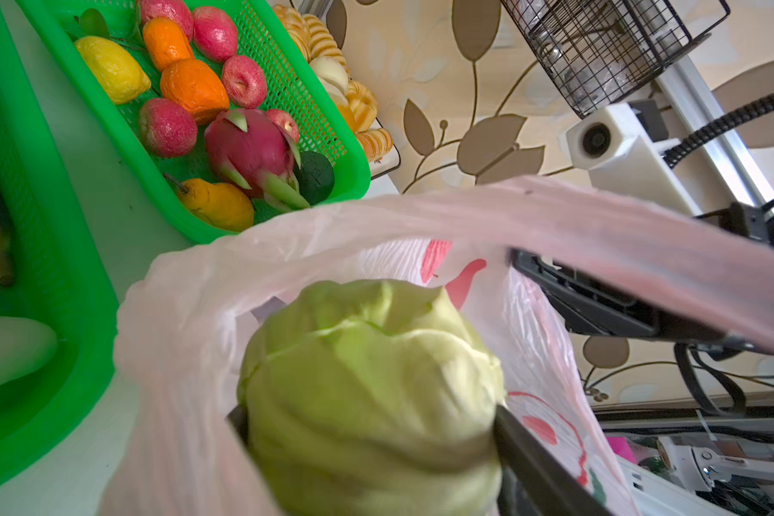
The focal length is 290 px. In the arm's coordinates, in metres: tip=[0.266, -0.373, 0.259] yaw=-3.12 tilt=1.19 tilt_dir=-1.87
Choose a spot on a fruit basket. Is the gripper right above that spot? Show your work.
Fruit basket: pixel (298, 93)
Where the gripper would land: (368, 424)
Gap right in the picture ≈ -0.014 m
Gap up in the picture ≈ 0.405 m
Picture right, in the arm's axes = (cos(yaw), sin(yaw)) = (cos(-3.12), sin(-3.12)) = (-1.000, -0.022)
Picture up, in the arm's axes = (-sin(yaw), cos(yaw)) = (0.022, -1.000)
Move = gap right · picture right + gap up · picture up = -0.014 · (-1.000, -0.022) + 0.405 · (0.022, -1.000) = (0.023, -0.405) m
Goal = tip + move = (0.266, -0.373) + (0.023, -0.405) = (0.289, -0.778) m
Length of the move = √(0.023² + (-0.405)²) = 0.406 m
Lined up (within 0.02 m)? 0.406 ≥ 0.02, so no
